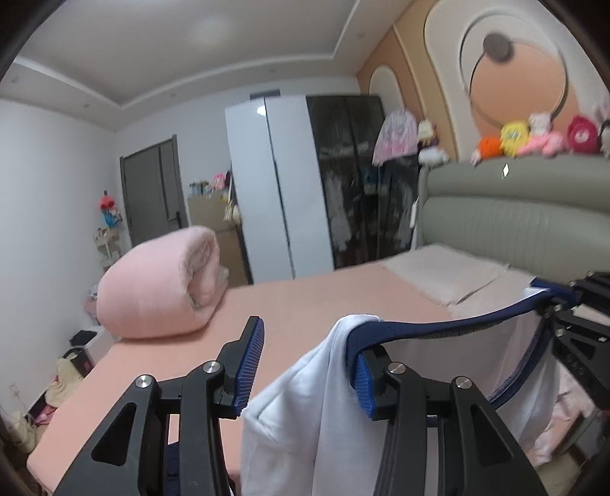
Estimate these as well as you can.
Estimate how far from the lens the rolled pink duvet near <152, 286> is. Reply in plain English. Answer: Close to 0.87 metres.
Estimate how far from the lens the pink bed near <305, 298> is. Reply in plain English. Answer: Close to 1.22 metres.
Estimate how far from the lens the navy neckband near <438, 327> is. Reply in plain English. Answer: Close to 0.10 metres.
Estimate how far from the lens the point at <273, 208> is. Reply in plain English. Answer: Close to 2.26 metres.
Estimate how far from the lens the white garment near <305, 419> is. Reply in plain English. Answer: Close to 0.12 metres.
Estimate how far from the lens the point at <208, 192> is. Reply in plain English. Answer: Close to 2.36 metres.
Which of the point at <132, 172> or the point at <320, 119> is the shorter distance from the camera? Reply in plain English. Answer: Pretty sure it's the point at <320, 119>.
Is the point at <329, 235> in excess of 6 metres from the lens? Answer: nope
